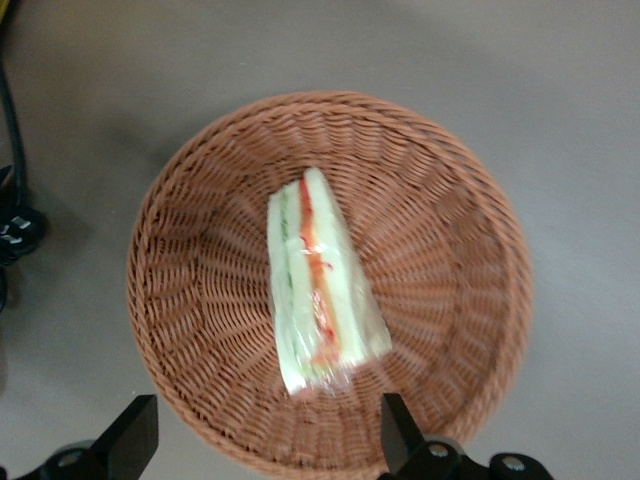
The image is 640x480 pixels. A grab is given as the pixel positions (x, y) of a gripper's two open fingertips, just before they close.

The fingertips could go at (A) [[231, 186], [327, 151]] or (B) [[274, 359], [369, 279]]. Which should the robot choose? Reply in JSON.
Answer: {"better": "B", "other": "slips"}

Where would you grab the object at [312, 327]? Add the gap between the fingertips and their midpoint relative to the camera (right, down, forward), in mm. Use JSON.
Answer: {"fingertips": [[255, 313], [369, 273]], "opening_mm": 75, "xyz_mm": [-7, 30, 234]}

